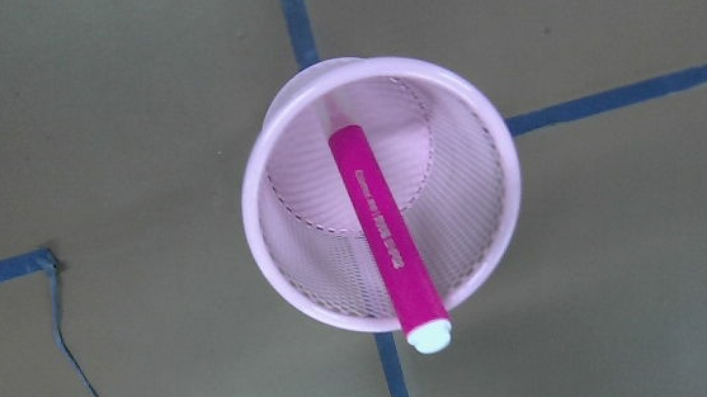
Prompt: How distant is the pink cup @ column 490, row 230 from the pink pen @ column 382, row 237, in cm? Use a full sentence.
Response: Going straight from the pink pen @ column 382, row 237 to the pink cup @ column 490, row 230 covers 3.7 cm.

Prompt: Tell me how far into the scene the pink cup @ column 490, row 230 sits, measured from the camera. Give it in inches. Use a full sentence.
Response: The pink cup @ column 490, row 230 is at a depth of 8.0 in.

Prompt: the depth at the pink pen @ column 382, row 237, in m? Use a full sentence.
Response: The depth of the pink pen @ column 382, row 237 is 0.206 m.

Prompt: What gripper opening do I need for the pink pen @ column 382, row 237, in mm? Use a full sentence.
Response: The width across the pink pen @ column 382, row 237 works out to 14 mm.

